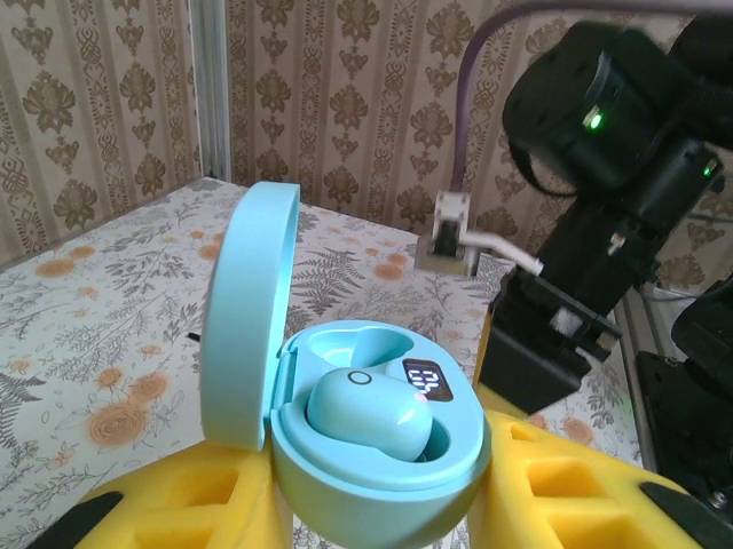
(1) So how long's the earbud near (360, 406)? A rough figure will do.
Solution: The length of the earbud near (360, 406) is about 0.02 meters.
(2) How far into the scene is the charging case near (364, 498), counting from the camera? A rough figure will do.
Solution: In this image, the depth of the charging case near (364, 498) is roughly 0.06 meters.
